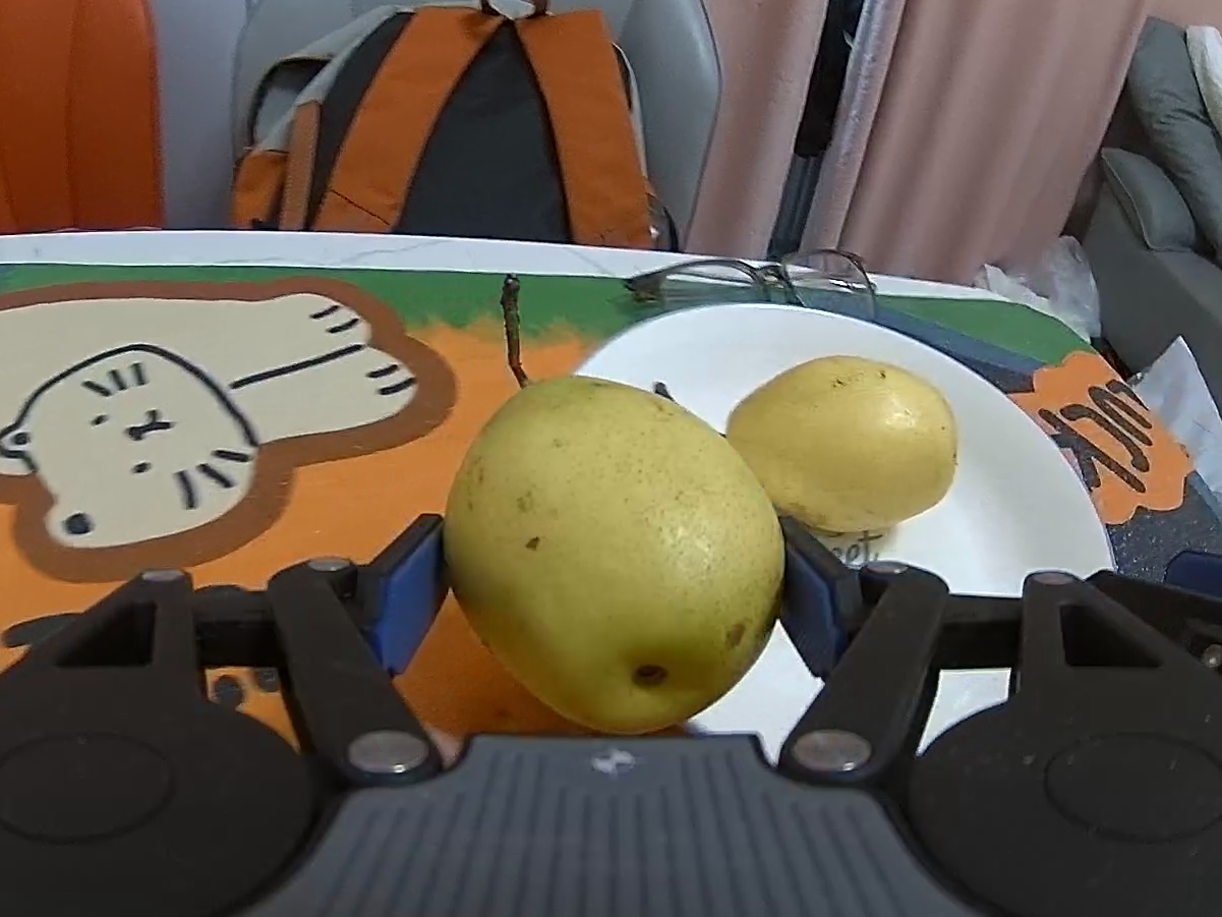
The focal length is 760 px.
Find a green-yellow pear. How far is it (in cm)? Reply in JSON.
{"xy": [608, 536], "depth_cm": 11.5}
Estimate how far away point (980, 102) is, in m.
1.49
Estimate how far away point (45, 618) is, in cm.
18.5
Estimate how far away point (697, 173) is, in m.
0.67
